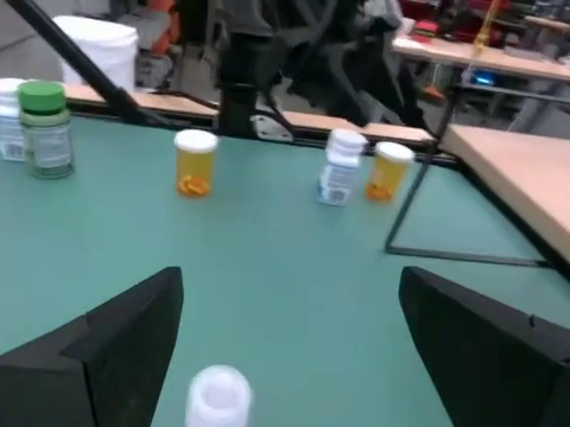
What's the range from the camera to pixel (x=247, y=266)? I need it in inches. 14.0 inches
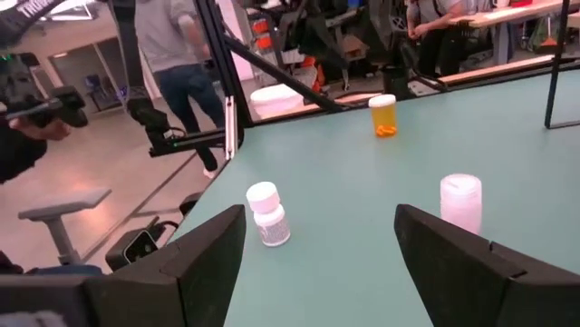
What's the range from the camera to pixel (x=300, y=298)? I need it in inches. 10.3 inches
